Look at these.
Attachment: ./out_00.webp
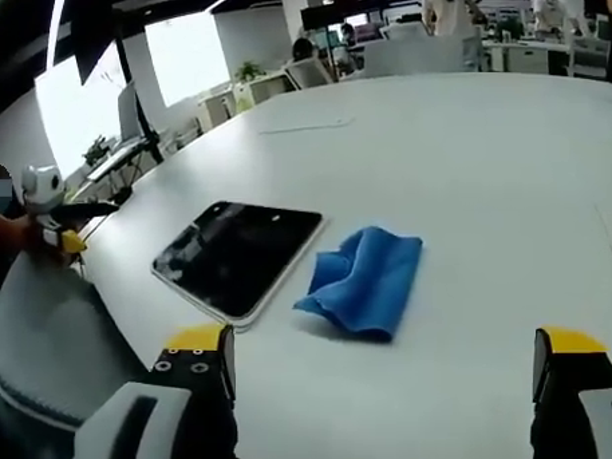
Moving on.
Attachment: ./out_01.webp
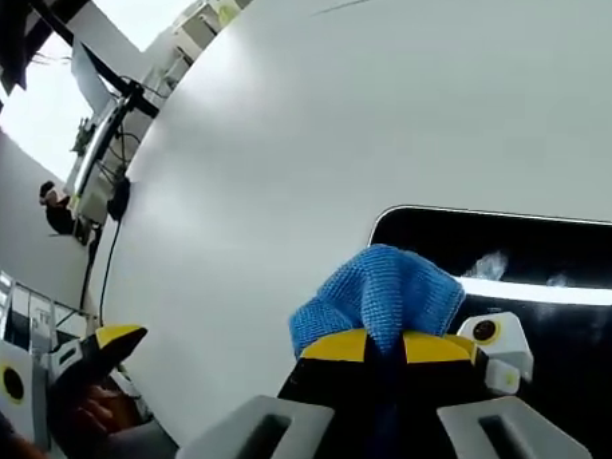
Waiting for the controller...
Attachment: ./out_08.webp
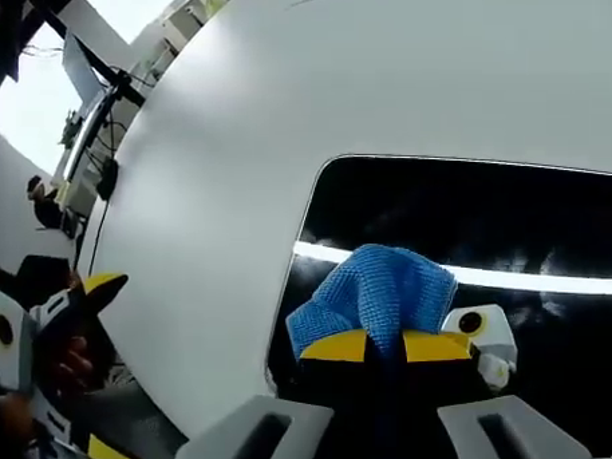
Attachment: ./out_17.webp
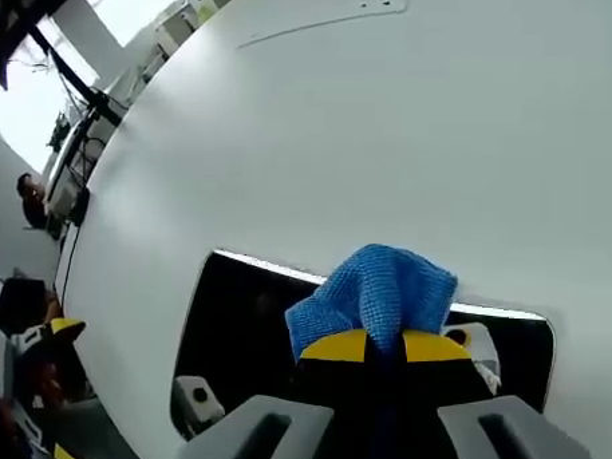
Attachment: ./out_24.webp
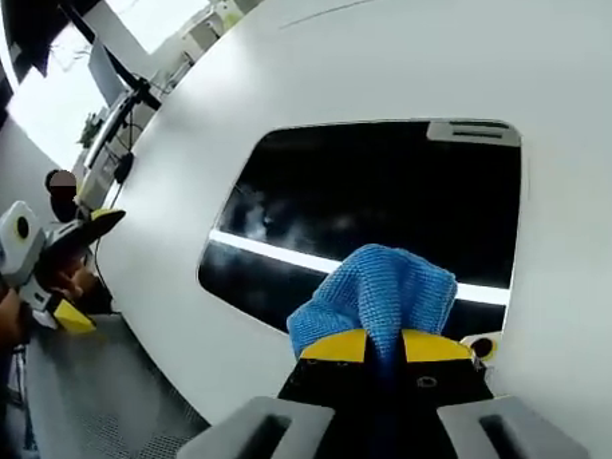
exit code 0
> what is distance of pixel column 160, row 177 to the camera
The camera sees pixel column 160, row 177 at a depth of 40.8 cm.
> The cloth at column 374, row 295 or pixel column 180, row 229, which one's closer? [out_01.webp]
Between pixel column 180, row 229 and the cloth at column 374, row 295, the one closer to the camera is the cloth at column 374, row 295.
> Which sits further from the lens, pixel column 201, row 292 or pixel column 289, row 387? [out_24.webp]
Between pixel column 289, row 387 and pixel column 201, row 292, the object deeper in the scene is pixel column 201, row 292.
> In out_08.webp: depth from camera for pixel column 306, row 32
Seen from the camera, pixel column 306, row 32 lies at a depth of 29.5 cm.
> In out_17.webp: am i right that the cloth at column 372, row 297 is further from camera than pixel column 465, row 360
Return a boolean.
true
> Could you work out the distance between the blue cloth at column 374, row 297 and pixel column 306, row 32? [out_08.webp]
The vector from the blue cloth at column 374, row 297 to pixel column 306, row 32 has a length of 33.6 cm.
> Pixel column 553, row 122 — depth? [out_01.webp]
Pixel column 553, row 122 has a depth from the camera of 11.5 cm.
